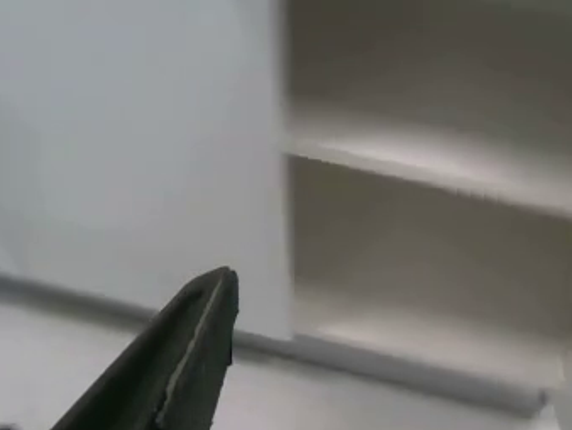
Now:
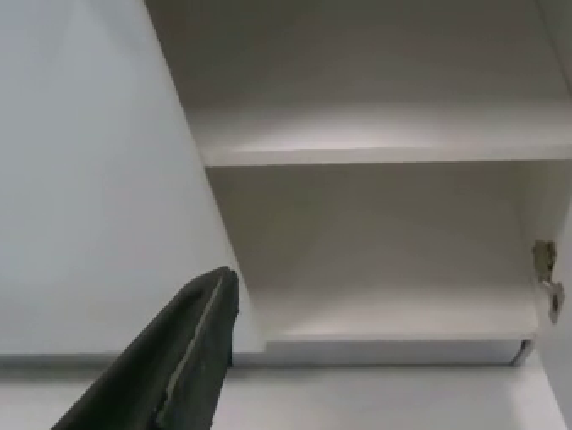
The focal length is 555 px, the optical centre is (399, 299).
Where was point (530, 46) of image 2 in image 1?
out of view
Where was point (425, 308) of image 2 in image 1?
[456, 339]
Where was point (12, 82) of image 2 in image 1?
[135, 36]
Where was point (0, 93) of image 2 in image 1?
[121, 45]
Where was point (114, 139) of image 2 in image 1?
[211, 110]
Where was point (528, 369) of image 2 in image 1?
[542, 422]
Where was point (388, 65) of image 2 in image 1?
[479, 99]
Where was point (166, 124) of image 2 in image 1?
[264, 107]
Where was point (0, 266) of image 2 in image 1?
[70, 202]
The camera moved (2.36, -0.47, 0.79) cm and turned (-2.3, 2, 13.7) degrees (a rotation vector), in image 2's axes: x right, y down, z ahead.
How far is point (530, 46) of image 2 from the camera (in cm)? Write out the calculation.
Match in image 1: out of view, so can't triangulate
Depth by eye ~ 66.7 cm
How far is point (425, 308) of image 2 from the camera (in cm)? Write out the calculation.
Match in image 1: (456, 339)
Lens distortion: small
With the camera's turn undone = (456, 339) rotated by (2.3, -2, -13.7) degrees = (442, 305)
Parallax in x = 442 - 425 = 17 px
Pixels from centre = 442 - 399 = 43 px
Depth = (focal length * move right - pixels from centre * move ahead) / parallax = (555 * 2.36 - 43 * 0.79) / 17 = (1309.8 - 33.97) / 17 = 1275.83 / 17 = 75.0 cm
